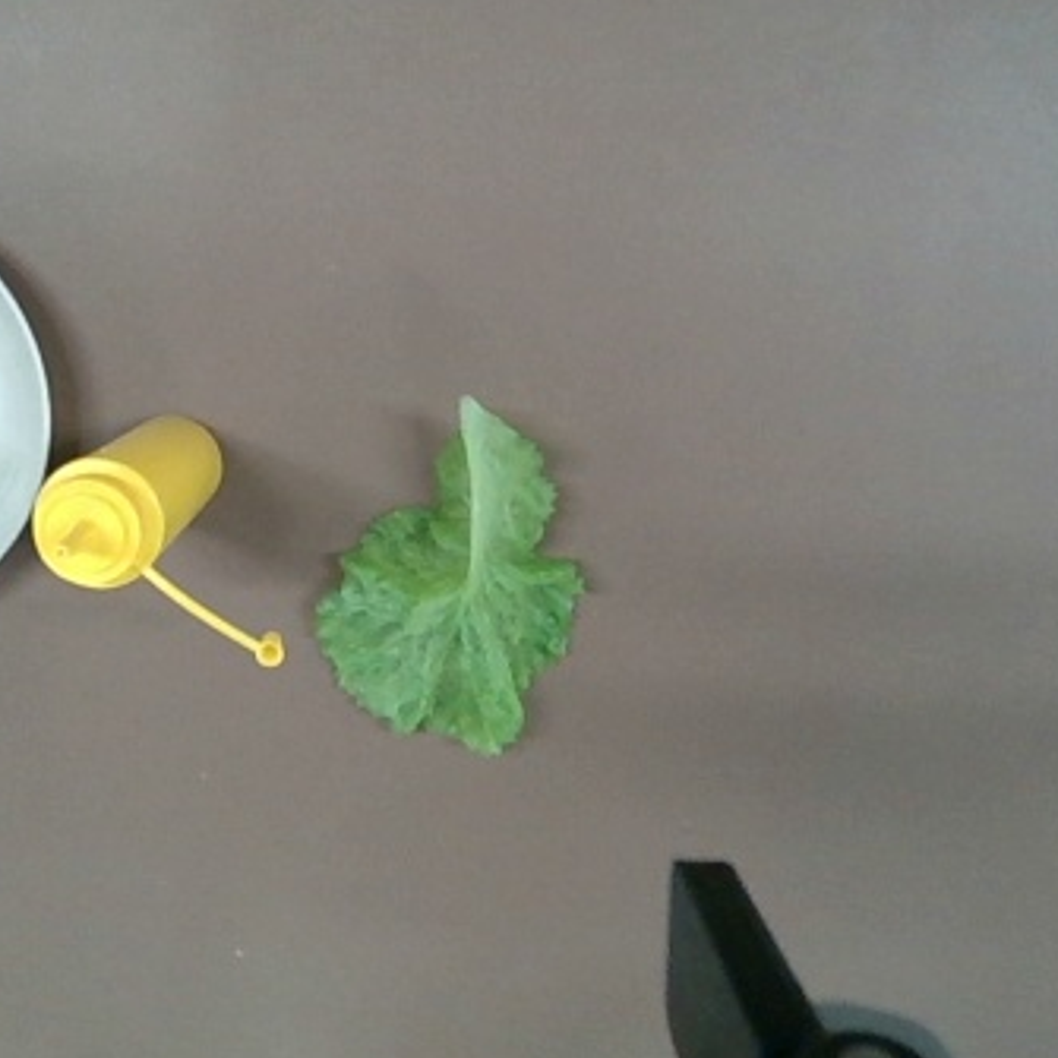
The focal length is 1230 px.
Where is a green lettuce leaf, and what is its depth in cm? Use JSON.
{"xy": [446, 611], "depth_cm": 56.0}
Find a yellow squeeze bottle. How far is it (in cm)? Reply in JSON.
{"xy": [124, 500], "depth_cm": 42.5}
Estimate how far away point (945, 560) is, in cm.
57.1
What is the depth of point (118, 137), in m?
0.552
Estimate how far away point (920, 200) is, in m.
0.546
